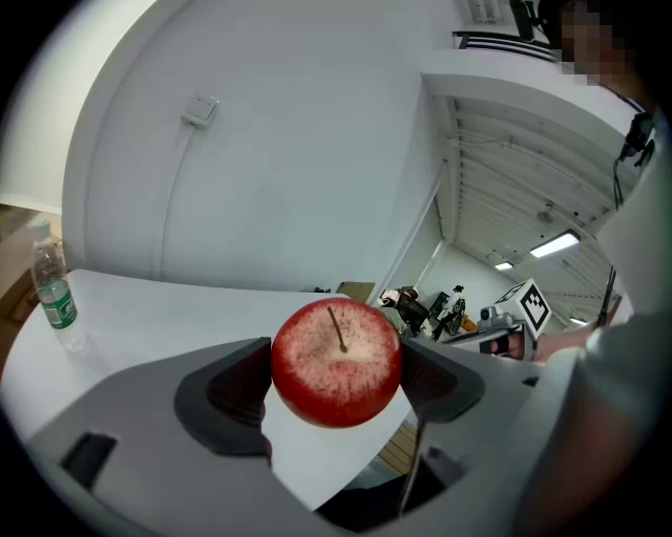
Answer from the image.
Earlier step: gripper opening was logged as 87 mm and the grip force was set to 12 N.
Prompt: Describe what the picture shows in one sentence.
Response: A gripper holds a red apple above a white table with a water bottle at the left, while a person stands at the right in a white room with ceiling lights.

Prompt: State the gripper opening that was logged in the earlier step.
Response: 87 mm

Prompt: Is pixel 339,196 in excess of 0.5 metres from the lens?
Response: Yep

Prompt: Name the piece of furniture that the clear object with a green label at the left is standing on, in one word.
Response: Table

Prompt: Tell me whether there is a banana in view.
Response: No, there isn't.

